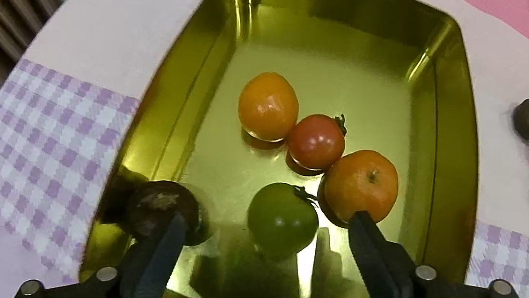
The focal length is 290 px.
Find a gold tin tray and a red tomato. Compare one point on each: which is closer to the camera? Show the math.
Gold tin tray: at (360, 50), depth ≈ 20.9 cm
Red tomato: at (316, 139), depth ≈ 15.3 cm
Depths: 15.3 < 20.9
Closer: red tomato
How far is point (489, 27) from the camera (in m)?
0.237
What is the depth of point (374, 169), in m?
0.140
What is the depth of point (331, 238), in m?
0.158
